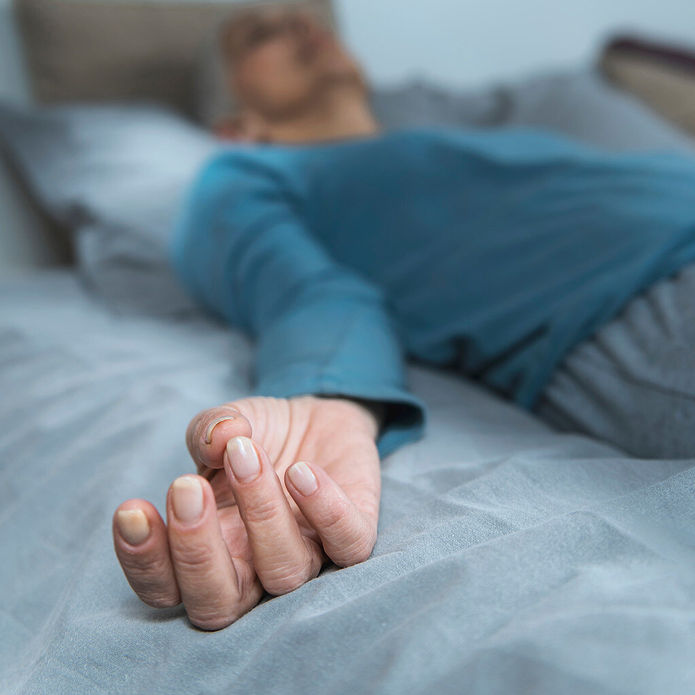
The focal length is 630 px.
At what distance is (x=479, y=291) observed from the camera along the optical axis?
69cm

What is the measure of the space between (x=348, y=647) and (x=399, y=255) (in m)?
0.56

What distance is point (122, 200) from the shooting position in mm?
1049

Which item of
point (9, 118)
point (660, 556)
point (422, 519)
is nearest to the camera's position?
point (660, 556)

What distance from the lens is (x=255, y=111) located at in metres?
1.24

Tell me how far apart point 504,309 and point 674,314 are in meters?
0.16

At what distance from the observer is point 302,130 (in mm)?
1225

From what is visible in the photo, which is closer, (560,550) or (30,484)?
(560,550)

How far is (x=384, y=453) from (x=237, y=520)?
0.48 feet

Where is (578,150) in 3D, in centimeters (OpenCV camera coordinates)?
(32, -28, 87)

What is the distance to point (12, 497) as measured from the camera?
50cm

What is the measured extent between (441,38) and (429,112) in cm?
58

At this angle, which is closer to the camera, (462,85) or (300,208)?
(300,208)

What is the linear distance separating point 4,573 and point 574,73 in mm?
1756

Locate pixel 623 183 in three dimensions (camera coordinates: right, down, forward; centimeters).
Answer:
(31, -18, 69)

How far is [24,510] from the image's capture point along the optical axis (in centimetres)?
48

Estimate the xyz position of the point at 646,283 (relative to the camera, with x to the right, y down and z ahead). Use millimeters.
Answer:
(285, -62, 595)

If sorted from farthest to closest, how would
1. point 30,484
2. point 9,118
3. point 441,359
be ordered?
point 9,118
point 441,359
point 30,484

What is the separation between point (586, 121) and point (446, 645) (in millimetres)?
1449

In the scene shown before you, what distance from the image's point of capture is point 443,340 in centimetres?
70

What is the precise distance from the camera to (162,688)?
0.31 m

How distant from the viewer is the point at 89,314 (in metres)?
0.89

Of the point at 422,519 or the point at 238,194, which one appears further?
the point at 238,194
